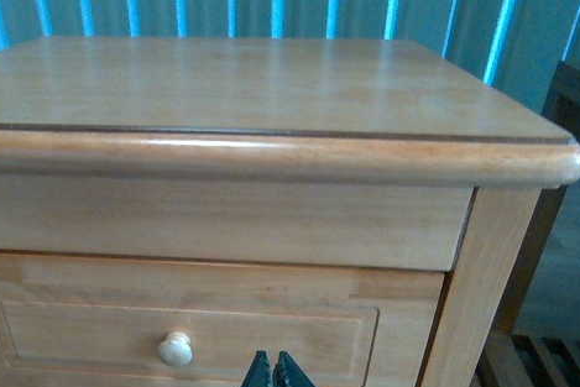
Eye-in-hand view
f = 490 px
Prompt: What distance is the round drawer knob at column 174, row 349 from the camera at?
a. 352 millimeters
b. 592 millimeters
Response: a

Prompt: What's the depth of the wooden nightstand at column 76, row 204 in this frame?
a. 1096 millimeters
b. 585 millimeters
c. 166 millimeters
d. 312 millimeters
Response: d

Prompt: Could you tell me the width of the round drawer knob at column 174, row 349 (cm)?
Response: 2.3 centimeters

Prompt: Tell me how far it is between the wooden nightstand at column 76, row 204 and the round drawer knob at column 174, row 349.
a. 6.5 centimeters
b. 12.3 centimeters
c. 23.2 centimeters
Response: b

